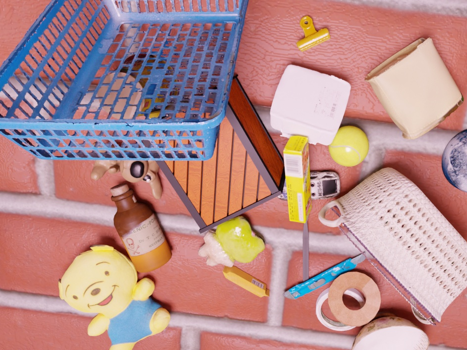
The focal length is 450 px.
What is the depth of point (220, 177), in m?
0.635
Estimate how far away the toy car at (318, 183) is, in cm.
77.3
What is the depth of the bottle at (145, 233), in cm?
79.7
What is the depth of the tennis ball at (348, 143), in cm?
73.2
